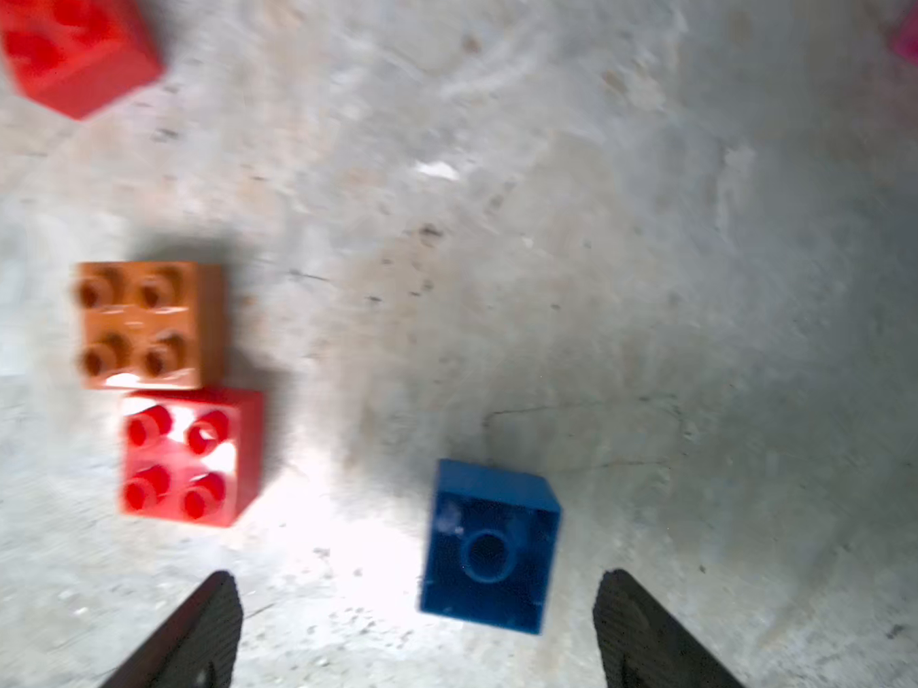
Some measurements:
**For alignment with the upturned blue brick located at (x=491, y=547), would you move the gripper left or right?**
right

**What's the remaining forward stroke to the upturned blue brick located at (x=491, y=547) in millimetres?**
21

